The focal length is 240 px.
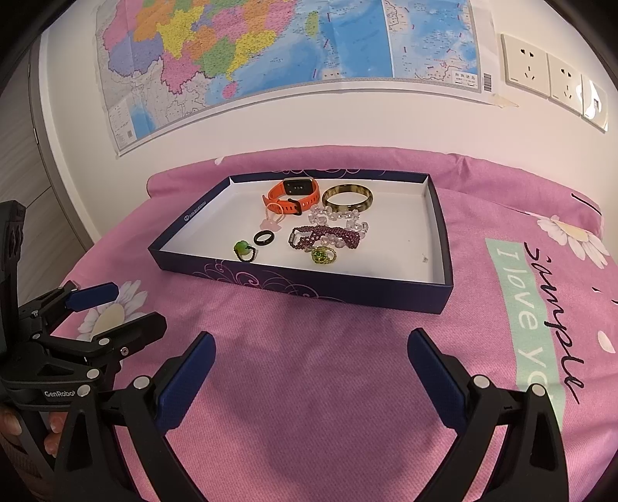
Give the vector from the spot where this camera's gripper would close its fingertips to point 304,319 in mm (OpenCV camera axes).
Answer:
(-6, 2, 42)

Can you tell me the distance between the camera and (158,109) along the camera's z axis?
14.79 inches

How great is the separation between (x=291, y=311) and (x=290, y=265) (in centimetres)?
5.0

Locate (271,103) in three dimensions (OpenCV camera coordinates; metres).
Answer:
(-0.065, -0.276, 0.326)

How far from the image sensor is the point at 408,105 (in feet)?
0.871

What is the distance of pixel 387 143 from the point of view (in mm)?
318

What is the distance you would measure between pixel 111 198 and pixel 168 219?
675 mm

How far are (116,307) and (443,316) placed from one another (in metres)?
0.330

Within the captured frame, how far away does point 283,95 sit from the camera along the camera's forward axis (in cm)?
31.1

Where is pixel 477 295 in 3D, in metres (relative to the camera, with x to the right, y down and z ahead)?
(0.136, 0.023, 0.157)

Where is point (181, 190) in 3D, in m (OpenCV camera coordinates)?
(-0.295, -0.175, 0.468)

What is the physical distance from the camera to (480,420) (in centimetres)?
4.2

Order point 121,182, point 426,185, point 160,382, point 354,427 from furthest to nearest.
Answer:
point 121,182 → point 426,185 → point 354,427 → point 160,382

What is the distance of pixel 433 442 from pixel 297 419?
0.080 meters

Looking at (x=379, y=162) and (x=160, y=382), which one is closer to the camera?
(x=160, y=382)

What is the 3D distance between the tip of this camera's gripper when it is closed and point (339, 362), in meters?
0.033

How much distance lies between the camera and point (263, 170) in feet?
1.295

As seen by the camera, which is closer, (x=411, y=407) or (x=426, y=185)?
(x=411, y=407)

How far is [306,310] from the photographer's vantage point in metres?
0.177

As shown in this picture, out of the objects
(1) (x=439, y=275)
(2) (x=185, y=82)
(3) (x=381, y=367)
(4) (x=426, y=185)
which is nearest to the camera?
(3) (x=381, y=367)

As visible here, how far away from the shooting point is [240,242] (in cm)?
23.2

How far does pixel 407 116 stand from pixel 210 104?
35.6 centimetres

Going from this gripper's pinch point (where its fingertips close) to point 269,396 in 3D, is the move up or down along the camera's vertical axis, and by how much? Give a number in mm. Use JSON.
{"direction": "down", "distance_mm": 44}

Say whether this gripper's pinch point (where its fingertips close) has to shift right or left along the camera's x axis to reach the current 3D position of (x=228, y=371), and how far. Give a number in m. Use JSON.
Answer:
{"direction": "left", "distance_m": 0.058}

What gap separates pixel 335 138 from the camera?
1.118 ft

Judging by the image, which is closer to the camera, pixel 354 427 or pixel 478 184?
pixel 354 427

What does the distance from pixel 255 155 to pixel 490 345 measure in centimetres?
43.7
